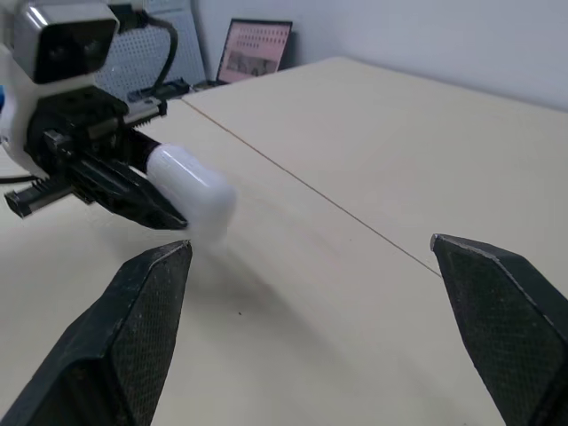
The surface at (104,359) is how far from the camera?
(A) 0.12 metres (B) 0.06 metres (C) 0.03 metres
B

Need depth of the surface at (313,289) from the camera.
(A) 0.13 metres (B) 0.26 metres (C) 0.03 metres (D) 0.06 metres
B

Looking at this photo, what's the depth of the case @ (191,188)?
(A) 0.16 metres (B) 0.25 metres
A

